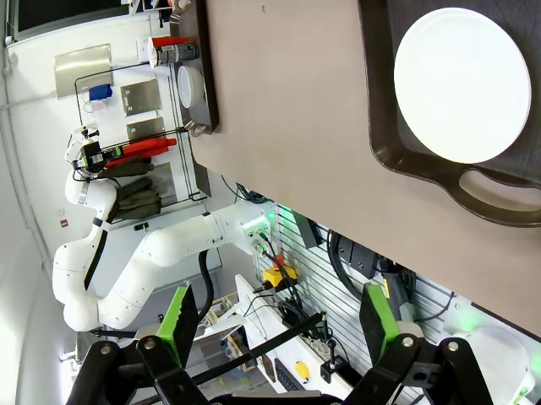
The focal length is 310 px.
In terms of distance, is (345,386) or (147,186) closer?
(345,386)

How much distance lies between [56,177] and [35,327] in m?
2.134

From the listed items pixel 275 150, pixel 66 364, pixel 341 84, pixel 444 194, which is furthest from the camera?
pixel 66 364

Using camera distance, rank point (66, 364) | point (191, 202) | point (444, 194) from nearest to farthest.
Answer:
1. point (444, 194)
2. point (66, 364)
3. point (191, 202)

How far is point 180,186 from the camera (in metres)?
4.838

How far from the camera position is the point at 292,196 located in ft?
1.751

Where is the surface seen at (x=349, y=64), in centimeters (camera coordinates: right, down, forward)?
(8.8, -17.1, 32.8)

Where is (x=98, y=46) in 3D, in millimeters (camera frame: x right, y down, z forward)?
(-2421, -2235, 3307)

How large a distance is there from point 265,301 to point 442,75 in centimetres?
100.6

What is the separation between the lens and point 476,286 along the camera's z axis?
26.0 cm

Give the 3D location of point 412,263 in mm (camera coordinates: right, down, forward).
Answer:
(164, 64, 335)

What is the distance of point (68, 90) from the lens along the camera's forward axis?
332.5cm

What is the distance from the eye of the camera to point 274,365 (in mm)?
1156

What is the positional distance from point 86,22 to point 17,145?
1.964 meters

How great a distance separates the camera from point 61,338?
134.04 inches

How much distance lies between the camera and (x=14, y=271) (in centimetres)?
282.6

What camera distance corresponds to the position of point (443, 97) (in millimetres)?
191

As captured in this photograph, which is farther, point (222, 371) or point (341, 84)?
point (222, 371)

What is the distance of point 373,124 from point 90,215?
4.860 metres

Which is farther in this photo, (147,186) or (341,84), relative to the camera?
(147,186)

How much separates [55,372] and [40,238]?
1.992 m

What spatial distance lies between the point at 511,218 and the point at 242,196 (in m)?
0.870

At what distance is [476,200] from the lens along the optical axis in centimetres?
21.5
